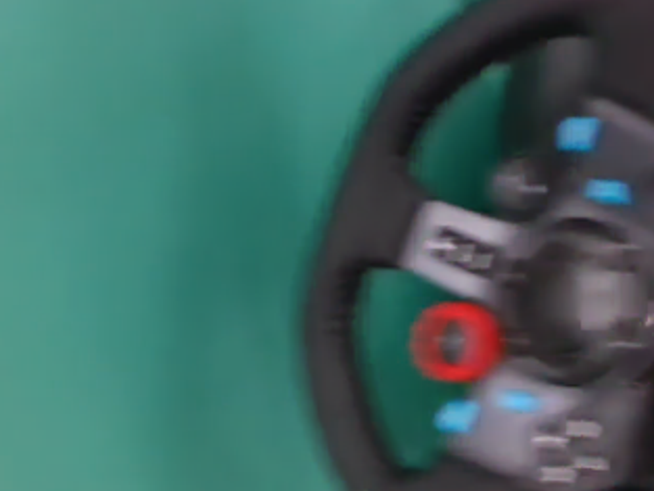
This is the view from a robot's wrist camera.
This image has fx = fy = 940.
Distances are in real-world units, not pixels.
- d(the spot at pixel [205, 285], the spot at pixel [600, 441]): 24.6 cm
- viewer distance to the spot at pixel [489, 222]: 42.1 cm
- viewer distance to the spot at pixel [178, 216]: 53.8 cm
